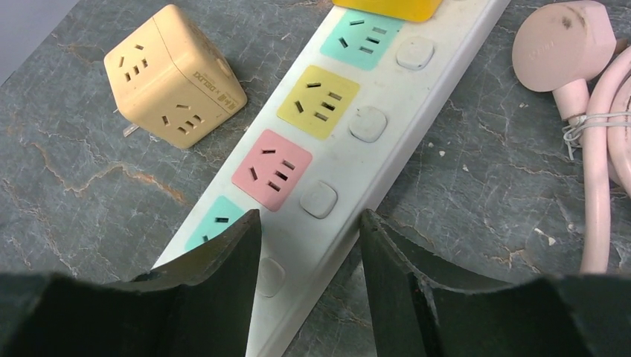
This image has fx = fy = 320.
1. State the lateral offset of the round plug with respect to the gripper tips.
[1] left: 0.105 meters
[2] right: 0.105 meters
2
2. How far does the hand need to go straight ahead to be even with the round plug?
[1] 0.020 meters
[2] 0.044 meters
2
3. Is the white power strip at a distance of less than 0.018 meters from the tips of the gripper fingers?
[1] No
[2] Yes
1
4. The beige cube adapter — how far ahead of the fingertips along the approach axis?
[1] 0.069 meters
[2] 0.035 meters
1
5. In this picture, the beige cube adapter is left of the gripper or right?
[1] right
[2] left
2
